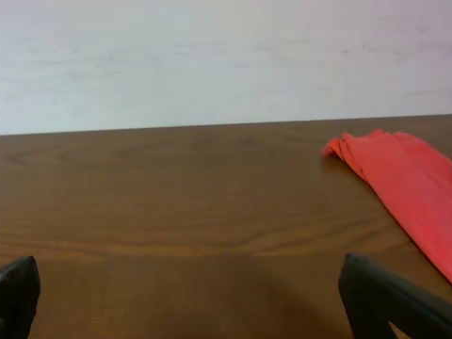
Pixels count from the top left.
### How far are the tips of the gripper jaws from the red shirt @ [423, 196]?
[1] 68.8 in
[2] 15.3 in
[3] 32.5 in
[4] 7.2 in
[2] 15.3 in

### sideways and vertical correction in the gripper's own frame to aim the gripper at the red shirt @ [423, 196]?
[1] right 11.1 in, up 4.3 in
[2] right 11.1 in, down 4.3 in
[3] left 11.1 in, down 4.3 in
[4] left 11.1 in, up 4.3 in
[2] right 11.1 in, down 4.3 in

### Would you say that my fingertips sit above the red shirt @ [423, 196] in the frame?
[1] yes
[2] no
[2] no

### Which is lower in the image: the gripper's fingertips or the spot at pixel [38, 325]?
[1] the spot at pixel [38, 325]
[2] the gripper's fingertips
[1] the spot at pixel [38, 325]

